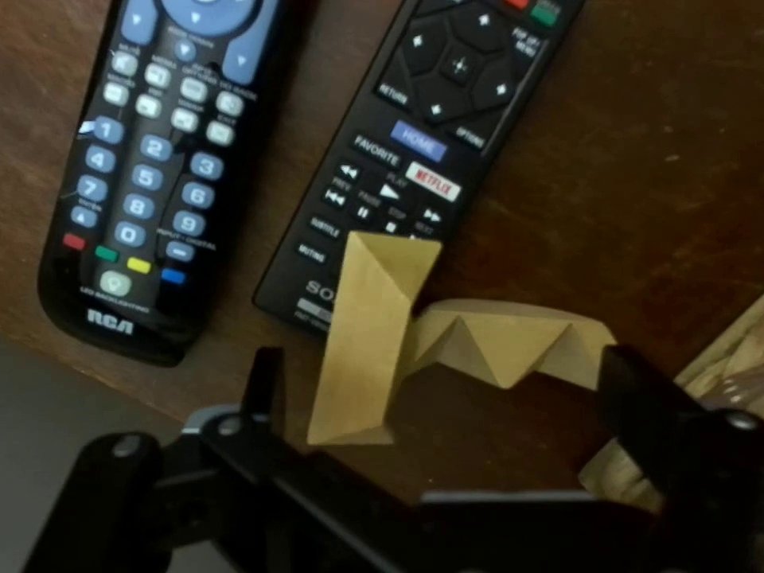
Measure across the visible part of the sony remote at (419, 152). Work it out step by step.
Physical size ≈ 4.4 cm
Edges: (345, 110), (478, 186)
Size in the image = √((478 - 345)² + (186 - 110)²) = 153 px
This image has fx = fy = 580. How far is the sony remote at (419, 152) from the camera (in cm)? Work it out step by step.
Distance = focal length × physical size / size in the image = 580 × 4.4 / 153 = 16.7 cm
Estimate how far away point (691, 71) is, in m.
0.179
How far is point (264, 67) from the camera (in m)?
0.160
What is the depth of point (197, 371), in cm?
20.2
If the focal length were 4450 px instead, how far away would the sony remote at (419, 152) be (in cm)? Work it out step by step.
Distance = focal length × physical size / size in the image = 4450 × 4.4 / 153 = 128.0 cm
